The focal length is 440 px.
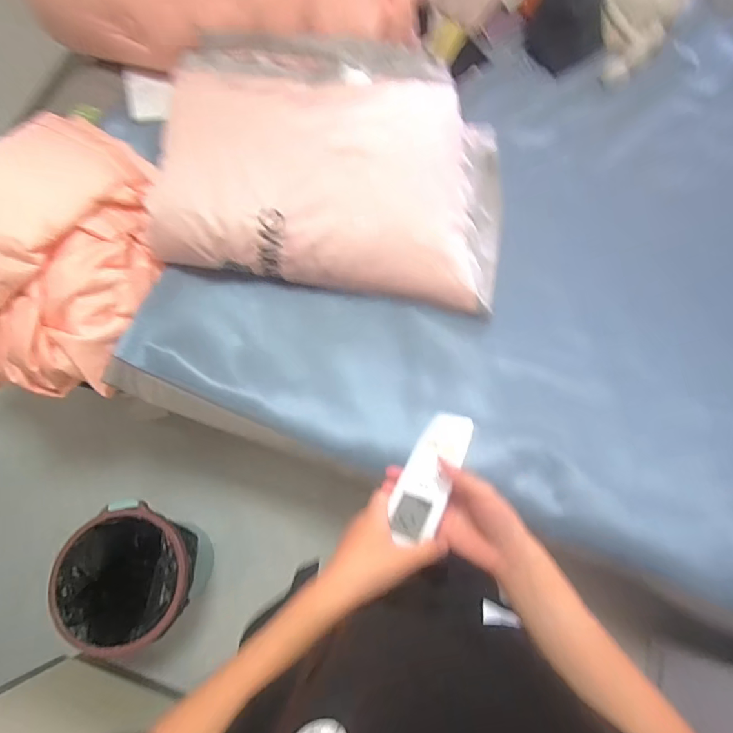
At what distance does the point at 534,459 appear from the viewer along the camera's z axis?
78.6cm

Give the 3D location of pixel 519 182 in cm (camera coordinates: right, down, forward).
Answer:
(35.5, -42.8, 103.0)

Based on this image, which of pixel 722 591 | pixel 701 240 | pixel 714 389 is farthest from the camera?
pixel 701 240

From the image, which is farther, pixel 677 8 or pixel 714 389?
pixel 677 8

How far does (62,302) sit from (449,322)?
68.4 centimetres

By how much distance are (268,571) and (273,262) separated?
2.603 feet

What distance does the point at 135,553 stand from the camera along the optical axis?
984 millimetres

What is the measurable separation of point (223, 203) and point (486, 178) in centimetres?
56.2

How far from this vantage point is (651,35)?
1.064 m

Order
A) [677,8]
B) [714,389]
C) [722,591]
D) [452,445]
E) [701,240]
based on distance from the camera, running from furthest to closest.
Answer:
1. [677,8]
2. [701,240]
3. [714,389]
4. [722,591]
5. [452,445]

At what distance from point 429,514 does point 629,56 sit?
1.262 m

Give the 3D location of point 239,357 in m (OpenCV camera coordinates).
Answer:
(-0.242, -0.018, 0.845)

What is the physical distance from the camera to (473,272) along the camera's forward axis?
88.5cm

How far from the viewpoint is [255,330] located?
863mm

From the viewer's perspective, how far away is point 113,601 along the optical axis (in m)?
0.944

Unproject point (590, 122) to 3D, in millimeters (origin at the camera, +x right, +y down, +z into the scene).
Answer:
(546, -594, 1081)

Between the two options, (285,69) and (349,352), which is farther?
(285,69)

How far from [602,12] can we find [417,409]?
1152 mm

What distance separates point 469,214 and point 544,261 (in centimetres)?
18.4

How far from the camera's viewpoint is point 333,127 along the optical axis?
87.2cm

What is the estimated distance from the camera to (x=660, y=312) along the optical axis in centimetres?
89.7

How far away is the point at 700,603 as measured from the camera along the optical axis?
29.79 inches
